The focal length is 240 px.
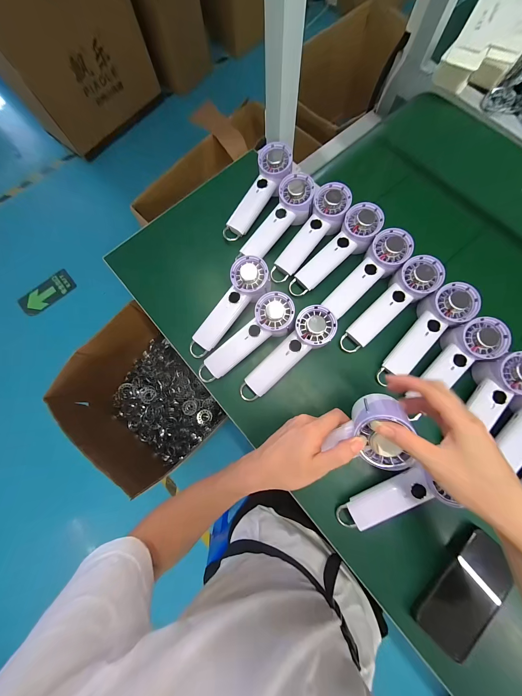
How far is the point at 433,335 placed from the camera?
1.254 feet

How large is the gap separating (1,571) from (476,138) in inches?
107.25

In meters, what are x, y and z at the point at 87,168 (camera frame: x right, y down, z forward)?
(-1.224, -1.265, 1.672)

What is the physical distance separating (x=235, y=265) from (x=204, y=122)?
3.167 feet

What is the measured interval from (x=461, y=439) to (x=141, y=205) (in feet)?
3.96

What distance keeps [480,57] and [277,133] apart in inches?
19.35

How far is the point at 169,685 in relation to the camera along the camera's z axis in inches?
6.57

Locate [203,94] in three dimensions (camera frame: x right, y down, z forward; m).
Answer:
(-0.448, -1.967, 1.841)

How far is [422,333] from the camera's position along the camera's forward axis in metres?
0.39

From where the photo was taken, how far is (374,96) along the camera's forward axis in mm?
683

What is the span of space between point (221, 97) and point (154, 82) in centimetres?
52.2

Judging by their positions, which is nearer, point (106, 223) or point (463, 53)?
point (463, 53)

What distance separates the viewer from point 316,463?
10.29 inches

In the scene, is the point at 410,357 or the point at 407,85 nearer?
the point at 410,357

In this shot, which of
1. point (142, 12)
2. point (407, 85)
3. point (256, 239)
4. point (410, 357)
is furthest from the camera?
point (142, 12)

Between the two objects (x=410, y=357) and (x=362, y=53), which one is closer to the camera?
(x=410, y=357)

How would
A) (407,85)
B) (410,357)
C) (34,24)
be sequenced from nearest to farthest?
(410,357), (407,85), (34,24)

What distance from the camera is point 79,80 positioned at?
53.83 inches

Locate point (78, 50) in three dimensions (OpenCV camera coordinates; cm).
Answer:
(-98.9, -161.6, 128.6)

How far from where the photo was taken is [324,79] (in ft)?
4.76

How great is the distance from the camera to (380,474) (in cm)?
38.4

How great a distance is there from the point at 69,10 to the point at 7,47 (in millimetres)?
373

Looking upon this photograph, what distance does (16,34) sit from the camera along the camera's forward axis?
1.11 metres
